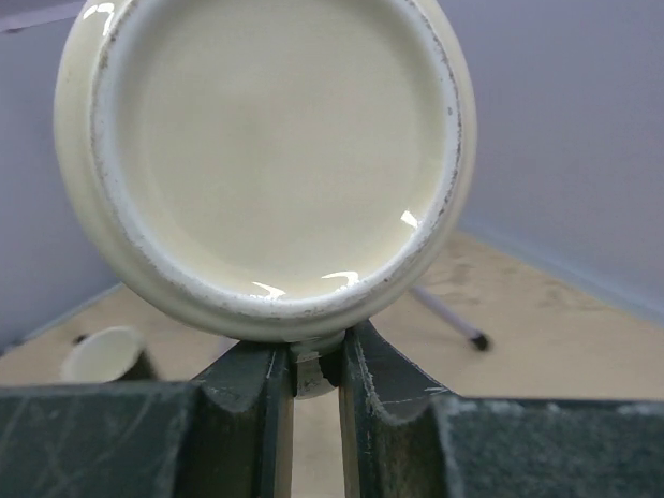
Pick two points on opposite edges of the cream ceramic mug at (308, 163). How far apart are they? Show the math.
Real span ~ 7.6 cm
Edge pixels: (60, 163), (472, 163)
Apparent span = 472 - 60 = 412 px
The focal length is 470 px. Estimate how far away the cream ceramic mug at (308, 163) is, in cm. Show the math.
Distance from the camera = focal length * real span / apparent span = 470 * 7.6 / 412 = 8.7 cm
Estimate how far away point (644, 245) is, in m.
0.552
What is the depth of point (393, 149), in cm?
9.2
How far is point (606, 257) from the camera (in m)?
0.599
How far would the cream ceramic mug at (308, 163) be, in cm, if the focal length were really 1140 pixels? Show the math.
Distance from the camera = focal length * real span / apparent span = 1140 * 7.6 / 412 = 21.0 cm
